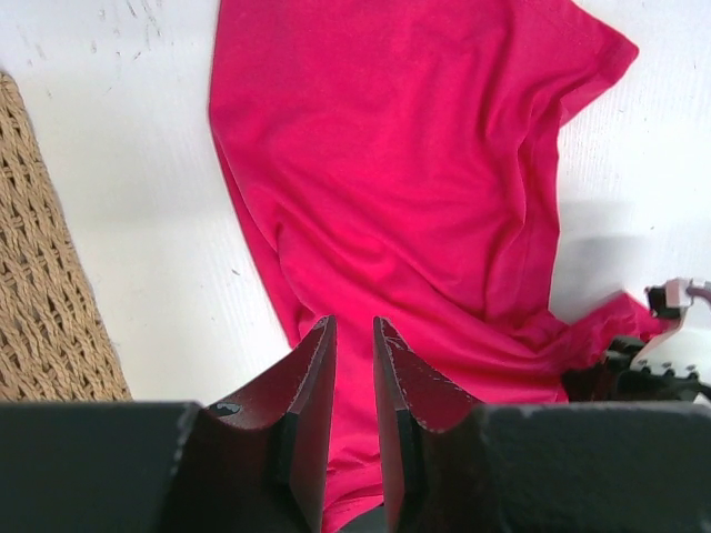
Which has more distance from the camera: point x=209, y=340 or point x=19, y=150?
=> Point x=209, y=340.
How big is the depth gap between point x=236, y=120 and point x=171, y=516?
=> Approximately 29.6 cm.
depth of point x=127, y=133
=> Approximately 32.5 cm.
